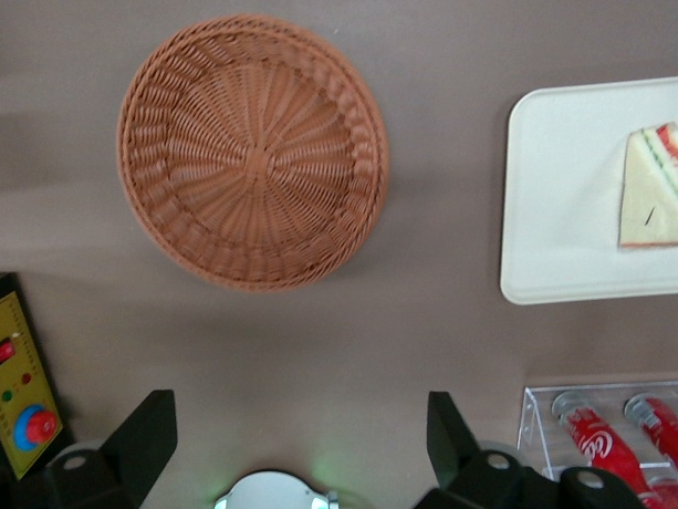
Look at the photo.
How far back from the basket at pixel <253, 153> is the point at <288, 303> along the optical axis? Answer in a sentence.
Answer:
Relative to the basket at pixel <253, 153>, the point at <288, 303> is further back by 8.2 centimeters.
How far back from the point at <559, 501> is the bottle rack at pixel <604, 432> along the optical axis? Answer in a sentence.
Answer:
Relative to the point at <559, 501>, the bottle rack at pixel <604, 432> is further back by 44.3 centimeters.
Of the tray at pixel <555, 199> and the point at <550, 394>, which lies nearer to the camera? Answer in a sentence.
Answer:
Between the tray at pixel <555, 199> and the point at <550, 394>, the one closer to the camera is the tray at pixel <555, 199>.
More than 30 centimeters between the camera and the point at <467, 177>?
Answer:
Yes.
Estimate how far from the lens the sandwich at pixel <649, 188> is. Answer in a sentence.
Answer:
In camera coordinates, the sandwich at pixel <649, 188> has a depth of 51.9 centimeters.
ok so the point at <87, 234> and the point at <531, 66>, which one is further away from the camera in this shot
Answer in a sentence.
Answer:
When the point at <87, 234> and the point at <531, 66> are compared by camera distance, the farther is the point at <87, 234>.
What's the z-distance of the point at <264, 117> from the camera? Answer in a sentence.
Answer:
The z-distance from the camera to the point at <264, 117> is 48.5 centimeters.
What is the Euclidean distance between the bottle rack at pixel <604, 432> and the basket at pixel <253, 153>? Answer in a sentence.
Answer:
distance from the bottle rack at pixel <604, 432> to the basket at pixel <253, 153> is roughly 55.5 centimeters
